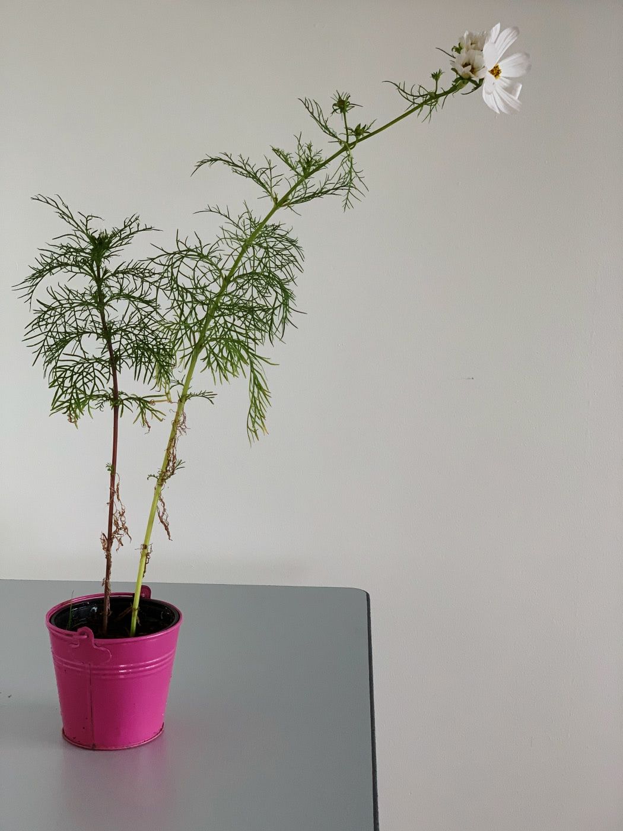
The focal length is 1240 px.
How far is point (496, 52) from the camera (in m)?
0.878
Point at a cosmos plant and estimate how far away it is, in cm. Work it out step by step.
Location: (213, 282)
Endpoints: (67, 415), (516, 28)
Apparent size = sqrt((516 - 67)**2 + (415 - 28)**2) = 593 px
Actual size ~ 47.3 cm
Depth = focal length * actual size / apparent size = 1240 * 47.3 / 593 = 98.9 cm
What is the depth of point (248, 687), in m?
1.067
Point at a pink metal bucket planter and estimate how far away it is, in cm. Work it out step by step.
Location: (112, 681)
Endpoints: (104, 749), (124, 592)
Apparent size = sqrt((124 - 104)**2 + (749 - 592)**2) = 158 px
Actual size ~ 12.0 cm
Depth = focal length * actual size / apparent size = 1240 * 12.0 / 158 = 94.2 cm
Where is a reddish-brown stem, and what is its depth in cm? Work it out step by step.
Location: (114, 463)
Endpoints: (99, 267), (104, 633)
Apparent size = sqrt((104 - 99)**2 + (633 - 267)**2) = 366 px
Actual size ~ 28.0 cm
Depth = focal length * actual size / apparent size = 1240 * 28.0 / 366 = 94.9 cm
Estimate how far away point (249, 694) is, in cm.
105.4
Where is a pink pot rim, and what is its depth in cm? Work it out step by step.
Location: (109, 640)
Endpoints: (45, 615), (180, 621)
Apparent size = sqrt((180 - 45)**2 + (621 - 615)**2) = 135 px
Actual size ~ 10.5 cm
Depth = focal length * actual size / apparent size = 1240 * 10.5 / 135 = 96.4 cm
